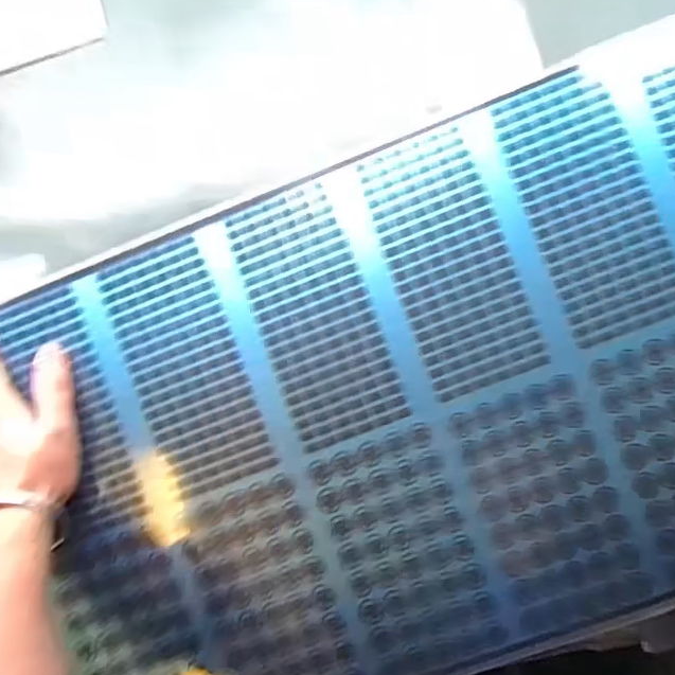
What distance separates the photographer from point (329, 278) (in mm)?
422

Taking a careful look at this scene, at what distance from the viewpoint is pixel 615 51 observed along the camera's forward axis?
392 mm

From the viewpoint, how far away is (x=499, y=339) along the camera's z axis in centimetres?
38.7

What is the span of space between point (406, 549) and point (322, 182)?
0.839 feet

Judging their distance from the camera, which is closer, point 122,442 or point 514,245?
point 514,245

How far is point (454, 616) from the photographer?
0.38 metres

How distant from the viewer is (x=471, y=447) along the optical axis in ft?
1.27

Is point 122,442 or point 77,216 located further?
point 77,216

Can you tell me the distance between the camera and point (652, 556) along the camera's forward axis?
348 mm

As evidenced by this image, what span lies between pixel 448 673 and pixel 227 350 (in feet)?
0.88

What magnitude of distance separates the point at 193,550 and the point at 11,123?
1.175 ft

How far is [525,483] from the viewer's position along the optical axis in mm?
375

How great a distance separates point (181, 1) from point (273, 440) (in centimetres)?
32.0

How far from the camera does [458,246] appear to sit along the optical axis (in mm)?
400

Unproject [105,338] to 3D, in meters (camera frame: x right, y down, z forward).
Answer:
(-0.160, 0.004, 0.472)

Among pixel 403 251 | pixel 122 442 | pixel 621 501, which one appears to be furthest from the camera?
pixel 122 442

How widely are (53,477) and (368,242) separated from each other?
26.7 cm

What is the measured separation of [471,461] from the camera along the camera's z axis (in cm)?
38.7

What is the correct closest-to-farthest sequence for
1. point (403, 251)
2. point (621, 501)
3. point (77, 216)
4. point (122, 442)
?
1. point (621, 501)
2. point (403, 251)
3. point (122, 442)
4. point (77, 216)

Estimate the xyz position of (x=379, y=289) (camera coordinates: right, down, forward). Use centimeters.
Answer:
(3.2, -3.0, 41.2)

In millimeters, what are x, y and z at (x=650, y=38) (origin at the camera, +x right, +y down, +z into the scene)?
(210, -199, 386)

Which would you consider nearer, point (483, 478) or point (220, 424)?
point (483, 478)

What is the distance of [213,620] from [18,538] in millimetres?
135
